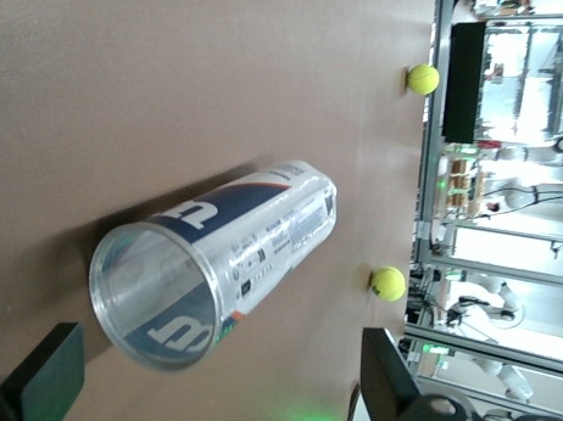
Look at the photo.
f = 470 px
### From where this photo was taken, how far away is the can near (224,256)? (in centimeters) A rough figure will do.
About 24 centimeters from the camera.

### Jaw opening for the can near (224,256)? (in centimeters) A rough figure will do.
I'd estimate 7 centimeters.

